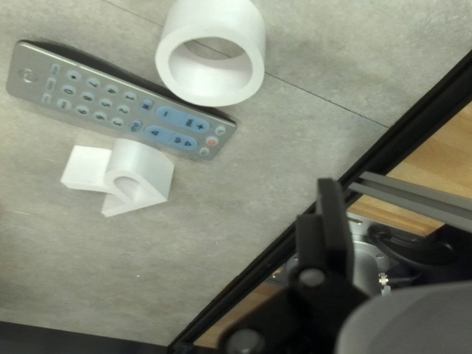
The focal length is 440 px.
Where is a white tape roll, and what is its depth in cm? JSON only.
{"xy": [211, 13], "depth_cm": 25.3}
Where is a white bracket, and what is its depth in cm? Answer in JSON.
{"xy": [126, 172], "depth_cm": 34.5}
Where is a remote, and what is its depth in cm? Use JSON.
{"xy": [61, 78], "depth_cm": 28.9}
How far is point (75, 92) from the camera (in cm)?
30.0
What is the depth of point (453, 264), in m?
0.499
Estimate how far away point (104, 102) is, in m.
0.309
